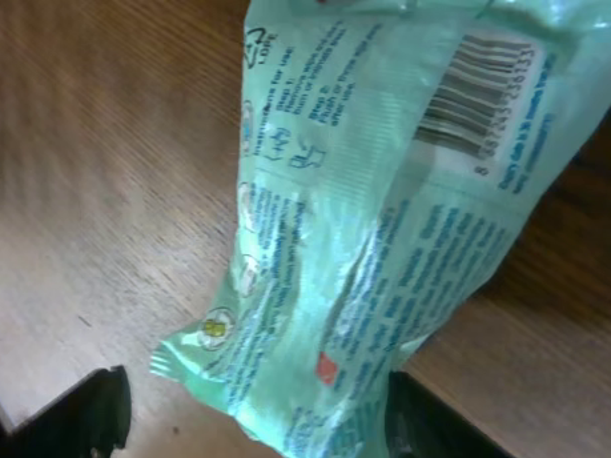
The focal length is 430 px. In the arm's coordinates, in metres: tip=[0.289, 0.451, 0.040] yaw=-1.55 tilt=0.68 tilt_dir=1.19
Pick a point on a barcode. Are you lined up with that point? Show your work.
Barcode: pixel (469, 111)
Going straight down, the gripper lands at: (253, 390)
Gap right in the picture ≈ 0.037 m
Gap up in the picture ≈ 0.060 m
Picture right, in the arm's axes = (cos(yaw), sin(yaw)) = (cos(-1.55), sin(-1.55)) = (0.021, -1.000)
Picture up, in the arm's axes = (-sin(yaw), cos(yaw)) = (1.000, 0.021)
Move = gap right × picture right + gap up × picture up = 0.037 × (0.021, -1.000) + 0.060 × (1.000, 0.021) = (0.061, -0.036) m
New position = tip + move = (0.289, 0.451) + (0.061, -0.036) = (0.350, 0.415) m
Length of the move = √(0.061² + (-0.036)²) = 0.071 m
Lined up (within 0.02 m)? 0.071 ≥ 0.02, so no
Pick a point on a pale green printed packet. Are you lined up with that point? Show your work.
Pale green printed packet: pixel (427, 101)
Going straight down, the gripper lands at: (253, 390)
Gap right in the picture ≈ 0.031 m
Gap up in the picture ≈ 0.061 m
Picture right, in the arm's axes = (cos(yaw), sin(yaw)) = (cos(-1.55), sin(-1.55)) = (0.021, -1.000)
Picture up, in the arm's axes = (-sin(yaw), cos(yaw)) = (1.000, 0.021)
Move = gap right × picture right + gap up × picture up = 0.031 × (0.021, -1.000) + 0.061 × (1.000, 0.021) = (0.062, -0.030) m
New position = tip + move = (0.289, 0.451) + (0.062, -0.030) = (0.351, 0.421) m
Length of the move = √(0.062² + (-0.030)²) = 0.069 m
Lined up (within 0.02 m)? 0.069 ≥ 0.02, so no
